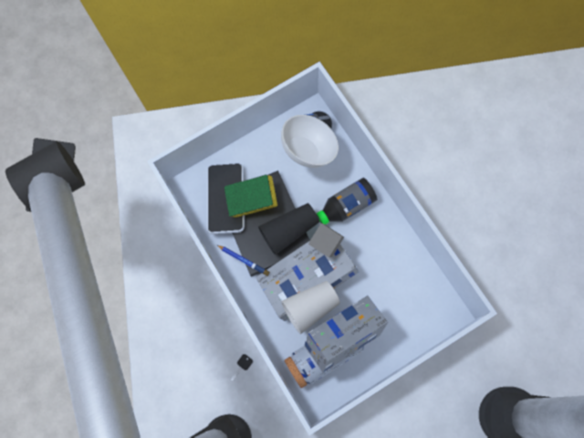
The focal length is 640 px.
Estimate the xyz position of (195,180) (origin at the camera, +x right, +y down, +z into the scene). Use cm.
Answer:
(-20.6, -8.3, 137.0)

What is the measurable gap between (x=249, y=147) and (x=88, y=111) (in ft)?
3.160

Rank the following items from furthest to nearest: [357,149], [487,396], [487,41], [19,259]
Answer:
[19,259] > [487,41] > [357,149] > [487,396]

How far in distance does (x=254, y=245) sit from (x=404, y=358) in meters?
0.372

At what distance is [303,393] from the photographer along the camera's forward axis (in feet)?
4.092

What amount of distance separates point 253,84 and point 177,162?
0.559 metres

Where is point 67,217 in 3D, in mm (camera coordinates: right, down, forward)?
(-266, -2, 759)

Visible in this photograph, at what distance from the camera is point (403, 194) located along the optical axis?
1249mm

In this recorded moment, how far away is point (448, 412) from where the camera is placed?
4.038 ft

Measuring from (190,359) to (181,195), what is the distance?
1.124 ft

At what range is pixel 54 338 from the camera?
1.933 m

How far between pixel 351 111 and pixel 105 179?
1.070m

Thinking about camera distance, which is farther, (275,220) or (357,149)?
(357,149)

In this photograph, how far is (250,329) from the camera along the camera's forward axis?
1167 mm

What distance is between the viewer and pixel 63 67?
2171mm

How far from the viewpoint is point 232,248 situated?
132.8 cm

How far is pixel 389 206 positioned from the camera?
4.393 feet

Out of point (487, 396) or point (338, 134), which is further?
point (338, 134)

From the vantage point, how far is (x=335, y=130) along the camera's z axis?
4.552 ft

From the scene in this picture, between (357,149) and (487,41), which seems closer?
(357,149)

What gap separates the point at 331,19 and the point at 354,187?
1.584 feet

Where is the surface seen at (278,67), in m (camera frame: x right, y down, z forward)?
(-0.036, -0.407, 1.731)

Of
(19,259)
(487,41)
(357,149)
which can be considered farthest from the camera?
(19,259)
